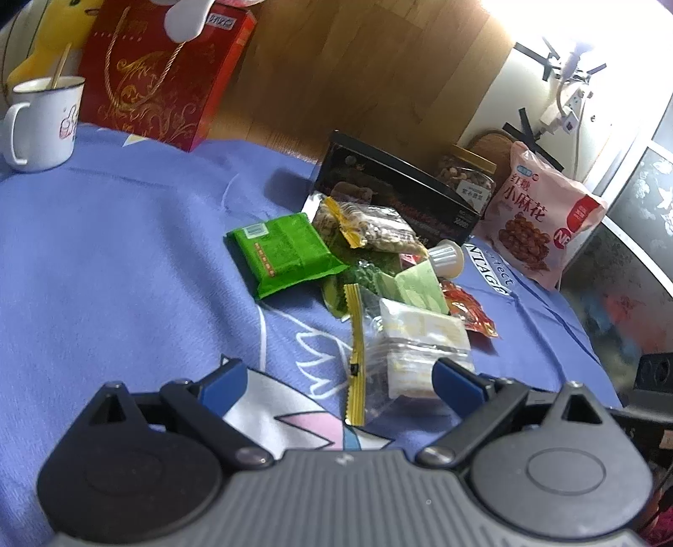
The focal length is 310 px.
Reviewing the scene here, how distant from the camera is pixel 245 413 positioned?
5.51 inches

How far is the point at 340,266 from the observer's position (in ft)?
0.739

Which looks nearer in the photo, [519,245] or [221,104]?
[221,104]

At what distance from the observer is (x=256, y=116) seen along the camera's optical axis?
16.96 inches

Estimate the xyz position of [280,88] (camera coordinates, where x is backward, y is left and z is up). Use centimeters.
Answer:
(-40.9, 9.7, 30.9)

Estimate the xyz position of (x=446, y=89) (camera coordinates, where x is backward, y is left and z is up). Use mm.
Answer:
(-441, -178, 341)

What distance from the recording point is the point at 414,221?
0.351 m

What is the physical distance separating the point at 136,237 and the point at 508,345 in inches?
14.58

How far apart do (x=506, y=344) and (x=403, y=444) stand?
0.209 meters

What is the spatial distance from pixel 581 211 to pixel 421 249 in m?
0.453

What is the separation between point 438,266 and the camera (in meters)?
0.329

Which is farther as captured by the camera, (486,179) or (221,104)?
(486,179)

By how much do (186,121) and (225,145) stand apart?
79mm

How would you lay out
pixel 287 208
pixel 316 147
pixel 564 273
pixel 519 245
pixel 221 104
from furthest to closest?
pixel 564 273 → pixel 519 245 → pixel 316 147 → pixel 221 104 → pixel 287 208

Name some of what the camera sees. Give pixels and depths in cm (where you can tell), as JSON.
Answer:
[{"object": "dark green packet", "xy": [285, 252], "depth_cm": 21.8}, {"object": "white mug", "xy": [42, 122]}, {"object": "pink snack bag", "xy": [542, 214], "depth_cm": 49.4}, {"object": "blue cloth", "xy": [126, 252], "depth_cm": 17.3}, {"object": "red gift bag", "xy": [155, 75], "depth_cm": 25.3}]

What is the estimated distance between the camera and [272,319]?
195 mm

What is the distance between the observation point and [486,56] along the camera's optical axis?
1.298 feet

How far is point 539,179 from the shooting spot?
483 mm
